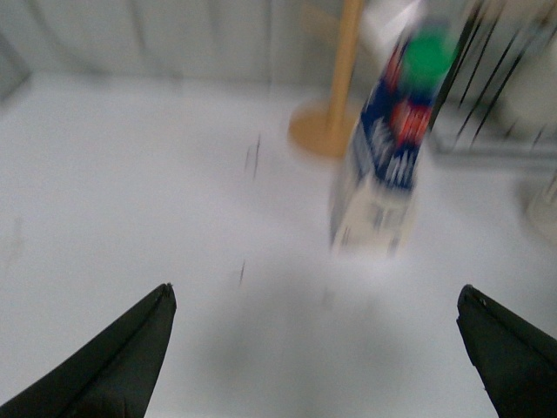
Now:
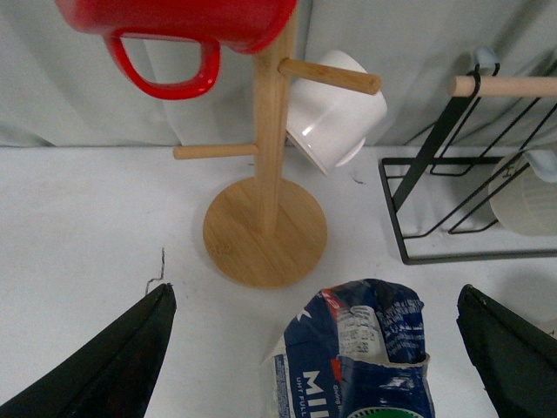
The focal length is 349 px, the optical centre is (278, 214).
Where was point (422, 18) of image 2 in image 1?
out of view
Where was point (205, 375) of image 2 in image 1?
[288, 205]
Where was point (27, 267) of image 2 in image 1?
[163, 144]
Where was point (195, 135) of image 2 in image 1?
[282, 73]
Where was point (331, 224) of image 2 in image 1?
hidden
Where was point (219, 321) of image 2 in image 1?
[298, 178]
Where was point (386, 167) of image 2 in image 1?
hidden
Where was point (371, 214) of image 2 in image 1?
hidden
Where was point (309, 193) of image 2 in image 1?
hidden
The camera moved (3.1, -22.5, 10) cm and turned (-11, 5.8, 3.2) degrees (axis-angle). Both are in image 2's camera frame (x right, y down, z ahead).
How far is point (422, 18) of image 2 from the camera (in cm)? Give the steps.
Same point in image 1: out of view, so can't triangulate
Estimated depth ≈ 25.1 cm
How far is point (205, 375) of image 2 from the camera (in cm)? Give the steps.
Same point in image 1: (288, 205)
Lens distortion: small
With the camera's turn undone = (288, 205) rotated by (11, -5.8, -3.2) degrees = (250, 137)
Disparity in y = 137 - 375 = -238 px
Pixels from centre = 137 - 214 = -77 px
Depth = (focal length · move down - pixels from centre · move ahead) / disparity = (349 · (-22.5) - (-77) · 10) / (-238) = (-7852.5 - (-770)) / (-238) = -7082.5 / (-238) = 29.8 cm
